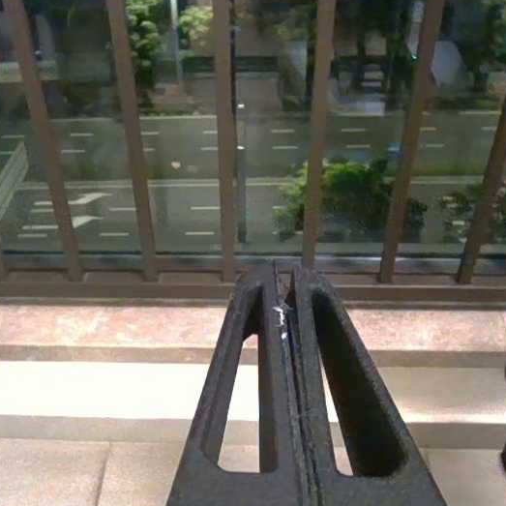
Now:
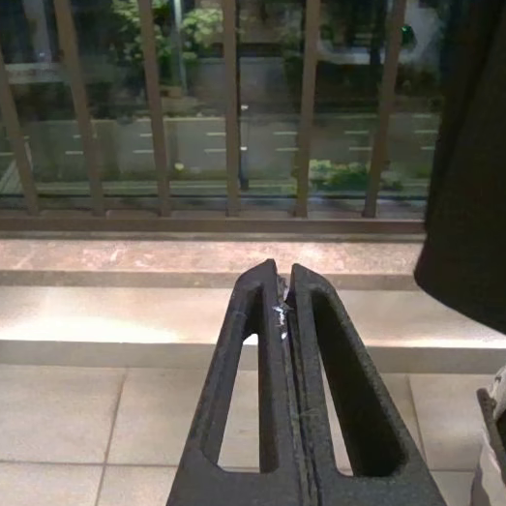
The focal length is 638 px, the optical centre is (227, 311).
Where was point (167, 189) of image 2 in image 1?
[152, 244]
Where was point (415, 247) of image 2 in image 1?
[438, 314]
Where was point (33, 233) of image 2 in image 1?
[0, 298]
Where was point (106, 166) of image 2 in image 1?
[83, 224]
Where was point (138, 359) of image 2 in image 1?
[123, 433]
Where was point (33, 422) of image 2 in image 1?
out of view
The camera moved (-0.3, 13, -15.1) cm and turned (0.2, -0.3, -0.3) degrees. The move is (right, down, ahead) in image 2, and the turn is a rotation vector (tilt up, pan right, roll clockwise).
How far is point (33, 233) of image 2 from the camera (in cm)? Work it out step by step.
Match in image 1: (0, 298)
Lens distortion: small
Corrected for the turn = (0, 298) rotated by (-0.2, 0.3, 0.3) degrees = (4, 299)
Shift in y = 299 - 233 = 66 px
Pixels from centre = 299 - 311 = -12 px
Depth = (focal length * move down - pixels from centre * move ahead) / shift = (638 * 13 - (-12) * (-15.1)) / 66 = (8294 - 181.2) / 66 = 8112.8 / 66 = 122.9 cm
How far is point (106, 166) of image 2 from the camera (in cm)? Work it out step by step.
Match in image 1: (83, 224)
Lens distortion: small
Corrected for the turn = (83, 224) rotated by (-0.2, 0.3, 0.3) degrees = (87, 226)
Shift in y = 226 - 166 = 60 px
Pixels from centre = 226 - 311 = -85 px
Depth = (focal length * move down - pixels from centre * move ahead) / shift = (638 * 13 - (-85) * (-15.1)) / 60 = (8294 - 1283.5) / 60 = 7010.5 / 60 = 116.8 cm
